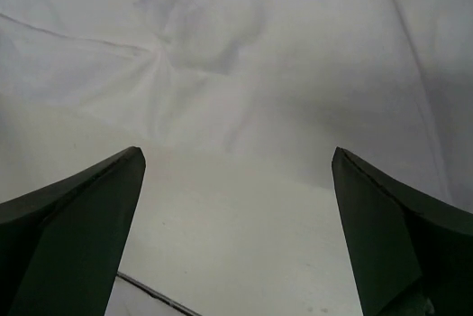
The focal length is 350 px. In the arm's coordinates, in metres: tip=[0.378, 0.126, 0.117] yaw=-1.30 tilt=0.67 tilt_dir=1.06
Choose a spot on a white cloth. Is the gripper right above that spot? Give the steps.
White cloth: pixel (283, 27)
Going straight down, the gripper lands at: (324, 81)
Offset right in the image ≈ -0.031 m
Offset up in the image ≈ 0.034 m
Image right, in the arm's axes = (cos(yaw), sin(yaw)) = (cos(-1.30), sin(-1.30)) = (0.267, -0.964)
Image up, in the arm's axes = (-sin(yaw), cos(yaw)) = (0.964, 0.267)
Move = offset right × image right + offset up × image up = -0.031 × (0.267, -0.964) + 0.034 × (0.964, 0.267) = (0.024, 0.039) m
Goal = tip + move = (0.378, 0.126) + (0.024, 0.039) = (0.402, 0.165) m
Distance to move = √(0.024² + 0.039²) = 0.046 m
Lined up (within 0.02 m)? 0.046 ≥ 0.02, so no
